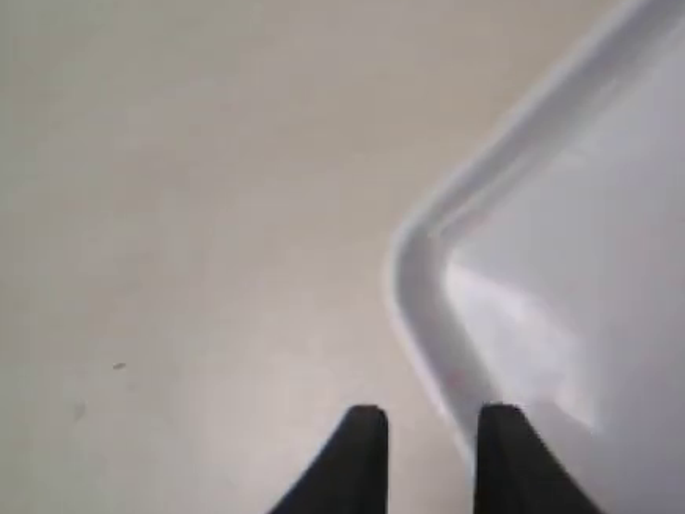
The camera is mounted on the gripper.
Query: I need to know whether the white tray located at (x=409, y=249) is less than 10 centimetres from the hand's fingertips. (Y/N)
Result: N.
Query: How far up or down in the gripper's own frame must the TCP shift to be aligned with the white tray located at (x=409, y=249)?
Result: 2.5 centimetres down.
